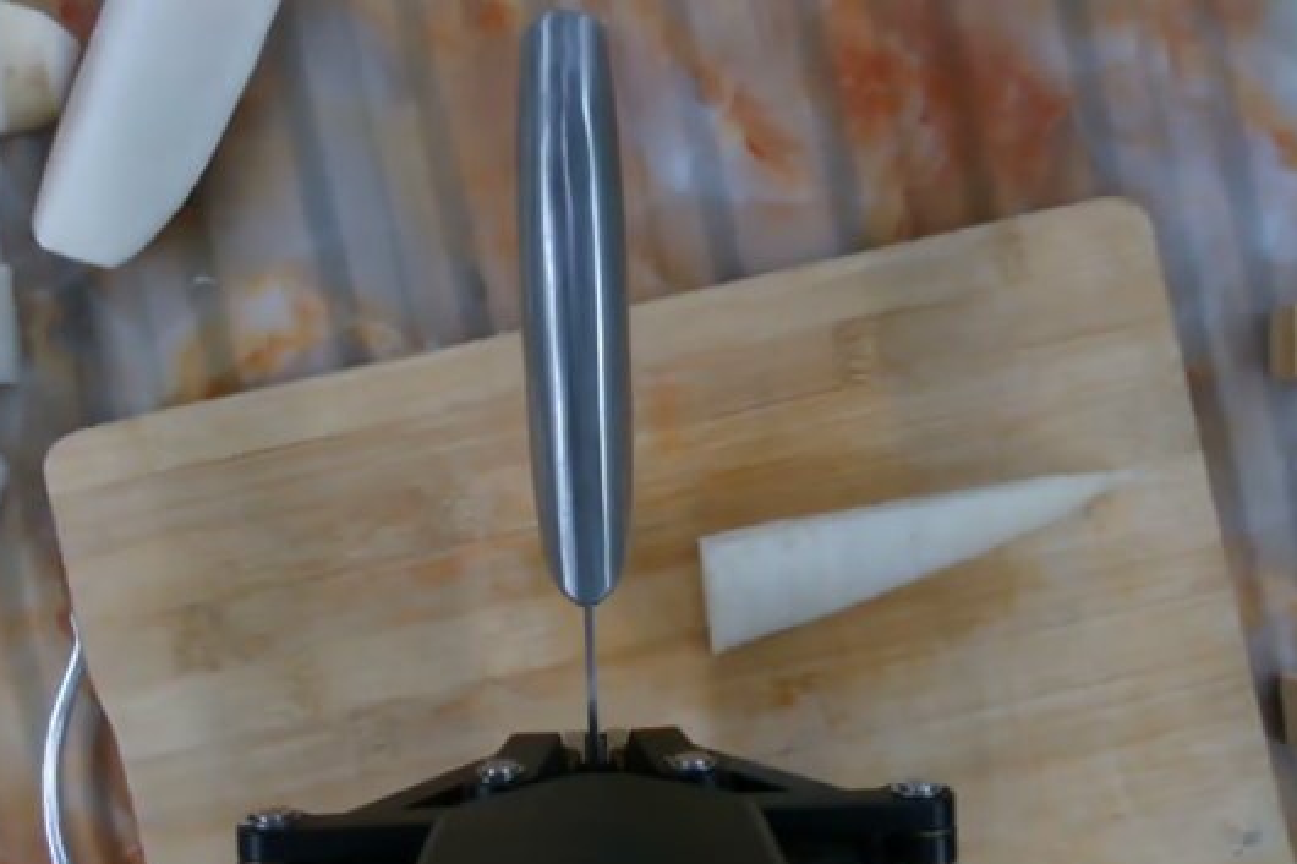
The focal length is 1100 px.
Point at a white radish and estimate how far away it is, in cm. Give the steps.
Position in the image: (789, 571)
Edge pixels: (705, 597), (1062, 475)
Size in the image = √((1062 − 705)² + (597 − 475)²) = 377 px
True size ≈ 11.4 cm
Distance from the camera = focal length × true size / size in the image = 1100 × 11.4 / 377 = 33.3 cm
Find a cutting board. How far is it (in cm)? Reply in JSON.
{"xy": [334, 625], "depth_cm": 32.9}
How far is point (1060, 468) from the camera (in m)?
0.329
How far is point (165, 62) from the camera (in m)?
0.316
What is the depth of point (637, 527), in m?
0.329
